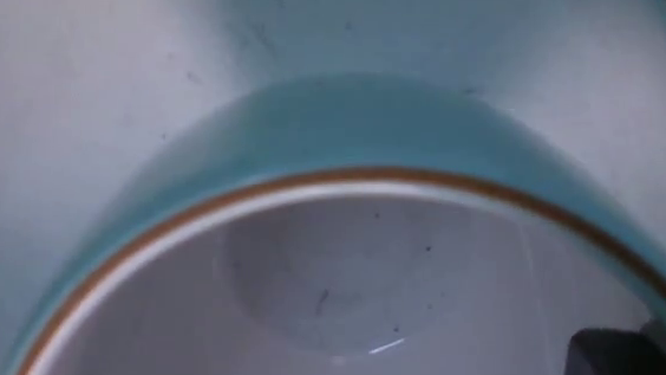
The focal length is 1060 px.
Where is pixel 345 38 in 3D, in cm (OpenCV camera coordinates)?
(0.2, -2.6, 18.6)

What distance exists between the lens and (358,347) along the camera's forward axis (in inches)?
7.29

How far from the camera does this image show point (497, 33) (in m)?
0.181

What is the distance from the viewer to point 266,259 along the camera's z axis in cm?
18.3

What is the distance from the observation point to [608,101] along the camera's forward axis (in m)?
0.180

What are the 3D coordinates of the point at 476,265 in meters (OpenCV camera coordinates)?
(0.024, 0.013, 0.181)

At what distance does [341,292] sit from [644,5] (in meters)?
0.069

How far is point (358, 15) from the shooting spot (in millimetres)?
184

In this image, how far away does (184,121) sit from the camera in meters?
0.189

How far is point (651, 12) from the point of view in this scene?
0.174 metres

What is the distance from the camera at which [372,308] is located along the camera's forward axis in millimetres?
185

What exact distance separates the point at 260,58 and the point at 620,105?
0.202ft

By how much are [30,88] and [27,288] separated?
37 mm

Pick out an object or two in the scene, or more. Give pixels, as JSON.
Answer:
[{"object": "thin-rimmed cup", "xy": [341, 355]}]

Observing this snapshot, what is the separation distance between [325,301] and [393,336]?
0.043ft
